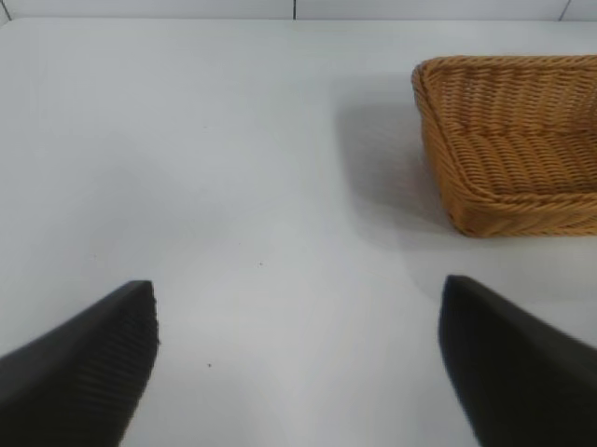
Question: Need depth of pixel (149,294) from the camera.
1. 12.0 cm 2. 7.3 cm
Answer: 1.

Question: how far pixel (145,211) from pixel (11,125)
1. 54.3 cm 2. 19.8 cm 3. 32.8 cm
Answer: 2.

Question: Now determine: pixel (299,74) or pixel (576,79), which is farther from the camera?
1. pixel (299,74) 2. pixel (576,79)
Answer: 1.

